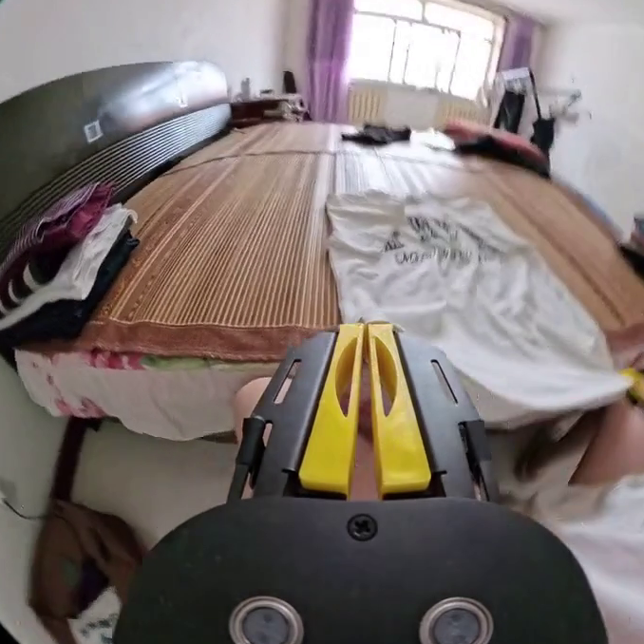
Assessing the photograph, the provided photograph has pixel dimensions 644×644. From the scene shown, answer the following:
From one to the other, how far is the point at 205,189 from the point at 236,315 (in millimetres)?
1066

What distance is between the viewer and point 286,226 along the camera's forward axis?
1005 millimetres

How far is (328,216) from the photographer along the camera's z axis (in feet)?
3.456

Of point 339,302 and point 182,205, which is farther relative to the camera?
point 182,205

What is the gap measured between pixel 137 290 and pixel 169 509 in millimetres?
1289

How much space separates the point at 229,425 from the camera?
0.680 meters

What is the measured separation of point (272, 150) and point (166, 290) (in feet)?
5.371

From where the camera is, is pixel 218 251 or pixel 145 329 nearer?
pixel 145 329

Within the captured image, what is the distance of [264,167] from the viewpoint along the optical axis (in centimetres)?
153.4

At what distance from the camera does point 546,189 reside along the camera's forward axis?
4.580 ft

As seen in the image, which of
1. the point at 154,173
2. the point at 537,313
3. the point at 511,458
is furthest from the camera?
the point at 154,173

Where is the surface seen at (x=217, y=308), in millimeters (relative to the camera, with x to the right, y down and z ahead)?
(-286, -38, 712)

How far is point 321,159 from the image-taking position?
64.25 inches

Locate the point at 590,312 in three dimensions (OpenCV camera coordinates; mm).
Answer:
(932, -34, 632)

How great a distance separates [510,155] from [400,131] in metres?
1.094

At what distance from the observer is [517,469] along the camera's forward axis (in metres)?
1.084

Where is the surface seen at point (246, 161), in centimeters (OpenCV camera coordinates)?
(-56.0, -111.8, 166.6)

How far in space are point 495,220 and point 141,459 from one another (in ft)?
8.079

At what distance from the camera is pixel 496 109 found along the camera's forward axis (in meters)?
3.638

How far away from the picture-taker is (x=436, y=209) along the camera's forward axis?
1100mm

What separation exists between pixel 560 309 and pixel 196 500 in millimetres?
1961

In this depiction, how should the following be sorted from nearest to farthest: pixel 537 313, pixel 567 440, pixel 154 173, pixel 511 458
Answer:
pixel 537 313 → pixel 567 440 → pixel 511 458 → pixel 154 173
